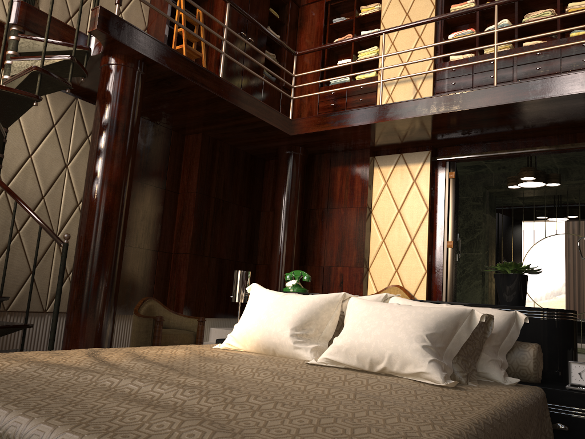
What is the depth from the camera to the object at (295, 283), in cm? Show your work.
Edge pixels: (284, 279), (310, 279)
True span across the line of sight ≈ 15.6 cm
Span in the image = 310 - 284 = 26 px
Focal length ≈ 510 px
Depth = focal length · true span / span in the image = 510 · 15.6 / 26 = 306.0 cm
